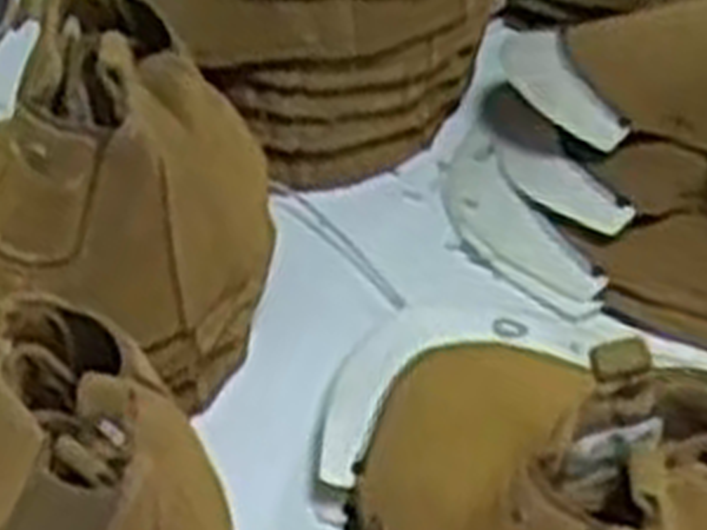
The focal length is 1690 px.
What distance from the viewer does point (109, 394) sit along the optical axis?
0.593m

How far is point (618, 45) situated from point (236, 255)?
0.243 m

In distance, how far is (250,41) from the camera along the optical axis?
0.915 metres

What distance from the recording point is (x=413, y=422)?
0.772 m

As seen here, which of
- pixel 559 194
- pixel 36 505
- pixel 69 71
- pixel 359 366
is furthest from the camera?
pixel 559 194

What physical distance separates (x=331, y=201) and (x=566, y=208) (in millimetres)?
133

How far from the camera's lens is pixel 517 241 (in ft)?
3.009

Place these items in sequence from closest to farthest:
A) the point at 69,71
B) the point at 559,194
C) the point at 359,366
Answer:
the point at 69,71
the point at 359,366
the point at 559,194

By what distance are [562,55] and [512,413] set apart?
219mm

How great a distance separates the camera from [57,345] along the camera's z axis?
2.106 feet

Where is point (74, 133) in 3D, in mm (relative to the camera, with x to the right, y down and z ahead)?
(-113, -53, 680)

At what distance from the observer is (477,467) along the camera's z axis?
74.4cm

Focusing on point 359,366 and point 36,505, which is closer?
point 36,505

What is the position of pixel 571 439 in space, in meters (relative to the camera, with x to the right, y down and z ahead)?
(0.082, 0.065, 0.640)

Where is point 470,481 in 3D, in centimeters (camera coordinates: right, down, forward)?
(5.0, 9.4, 73.6)

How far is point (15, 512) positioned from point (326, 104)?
1.254 ft

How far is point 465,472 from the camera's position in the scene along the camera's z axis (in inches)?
29.18

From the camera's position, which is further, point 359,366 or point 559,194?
point 559,194

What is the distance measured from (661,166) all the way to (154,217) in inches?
11.54

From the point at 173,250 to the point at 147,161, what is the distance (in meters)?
0.054

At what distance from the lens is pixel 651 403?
0.638 meters

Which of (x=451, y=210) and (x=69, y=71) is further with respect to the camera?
(x=451, y=210)

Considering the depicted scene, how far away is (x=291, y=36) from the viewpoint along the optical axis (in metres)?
0.894
